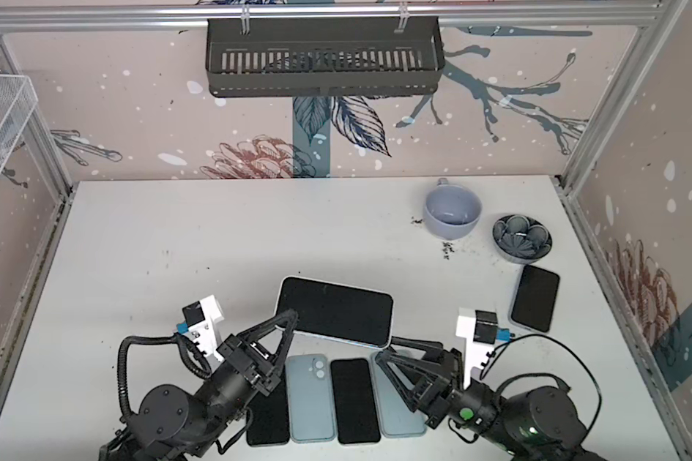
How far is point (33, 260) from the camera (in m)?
1.18
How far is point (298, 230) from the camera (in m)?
1.17
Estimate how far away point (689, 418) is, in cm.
91.3
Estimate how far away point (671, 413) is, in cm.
94.2
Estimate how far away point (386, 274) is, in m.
1.08
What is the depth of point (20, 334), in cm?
105.4
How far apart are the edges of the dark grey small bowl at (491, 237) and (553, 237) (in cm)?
11.7
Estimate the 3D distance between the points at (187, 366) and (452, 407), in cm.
31.6
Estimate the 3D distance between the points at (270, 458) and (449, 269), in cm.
52.1
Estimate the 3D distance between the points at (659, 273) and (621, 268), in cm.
12.4
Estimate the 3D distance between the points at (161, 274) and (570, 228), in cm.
88.7
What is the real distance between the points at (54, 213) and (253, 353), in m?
0.83
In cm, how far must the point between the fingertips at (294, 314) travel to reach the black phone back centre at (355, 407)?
29.6
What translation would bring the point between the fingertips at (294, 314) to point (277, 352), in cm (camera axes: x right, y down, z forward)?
-2.0, 4.1, -3.7
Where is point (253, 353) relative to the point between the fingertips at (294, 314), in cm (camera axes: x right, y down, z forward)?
-5.0, 4.2, -4.1
